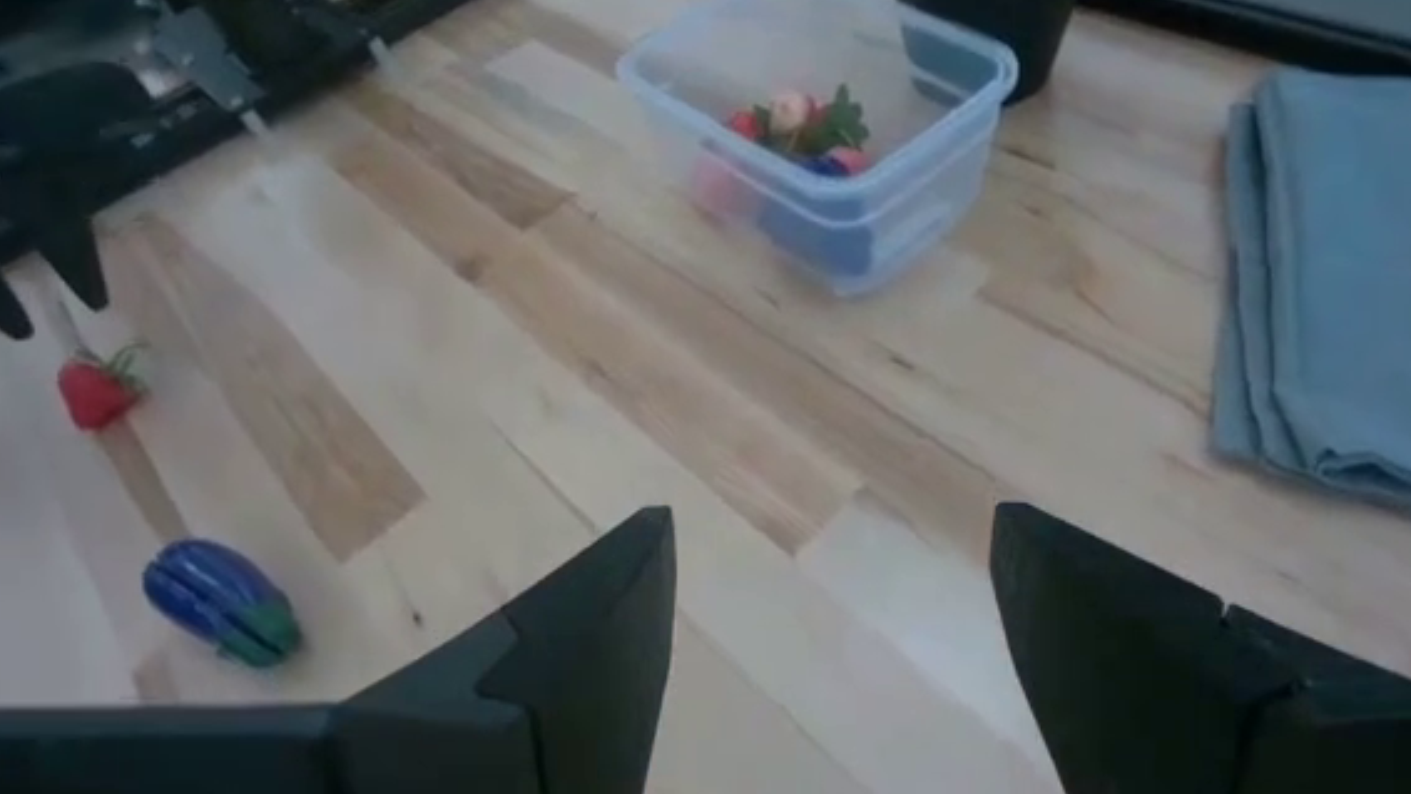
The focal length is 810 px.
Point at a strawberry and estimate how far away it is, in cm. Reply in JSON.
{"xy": [100, 389], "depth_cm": 41.6}
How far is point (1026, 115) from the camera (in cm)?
46.3
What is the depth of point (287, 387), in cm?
42.5
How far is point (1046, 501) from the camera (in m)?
0.32
